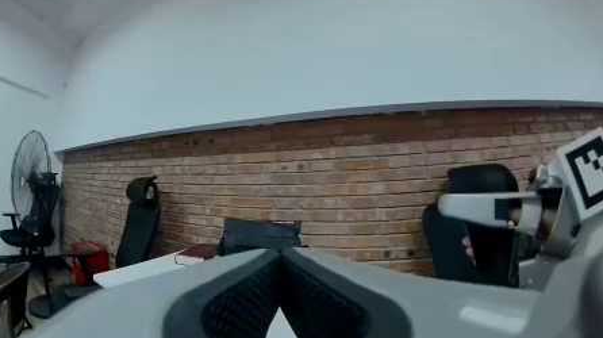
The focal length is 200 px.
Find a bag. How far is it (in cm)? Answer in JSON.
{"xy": [241, 235], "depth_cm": 72.6}
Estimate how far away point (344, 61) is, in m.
0.86
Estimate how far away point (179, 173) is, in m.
1.19
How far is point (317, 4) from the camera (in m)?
0.95
